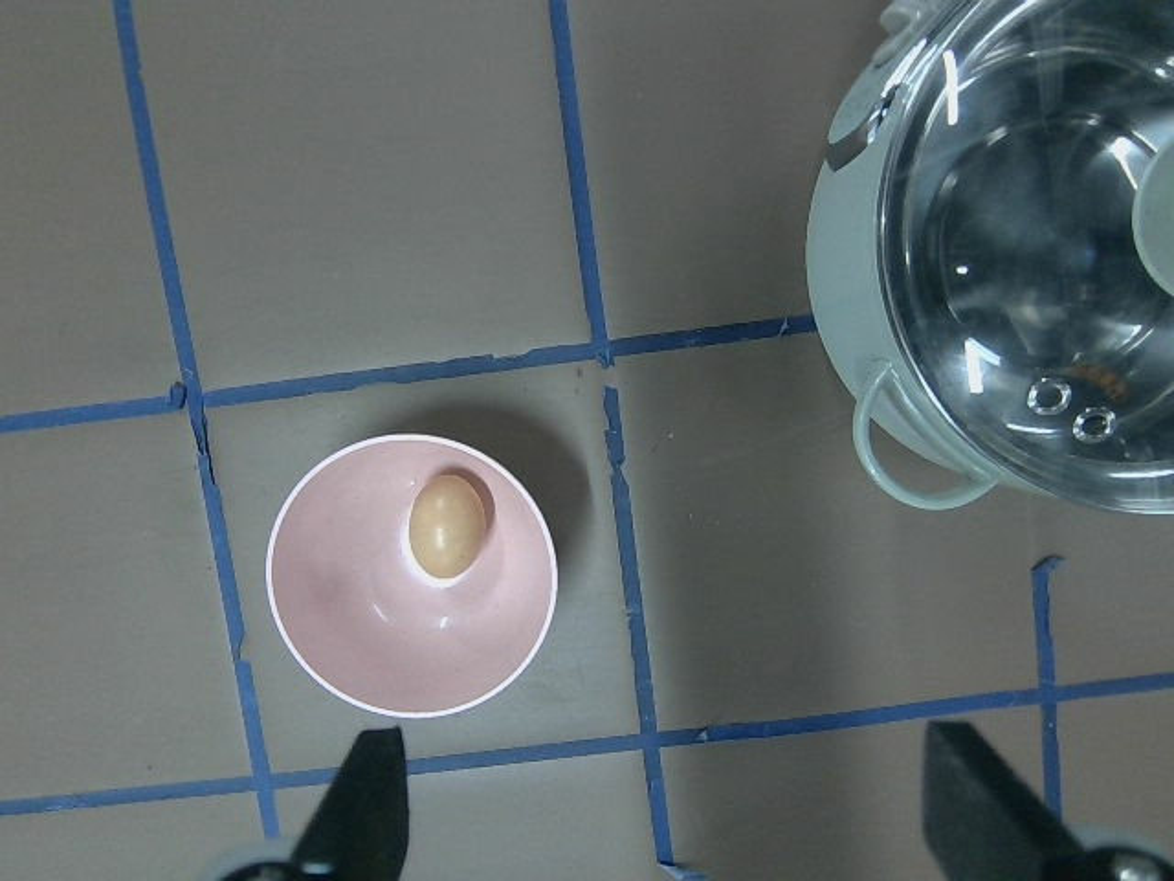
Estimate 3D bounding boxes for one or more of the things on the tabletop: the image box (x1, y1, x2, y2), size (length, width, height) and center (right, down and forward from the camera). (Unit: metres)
pink bowl: [266, 435, 558, 718]; [0.148, 0.140, 0.060]; [-0.093, 0.071, 0.471] m

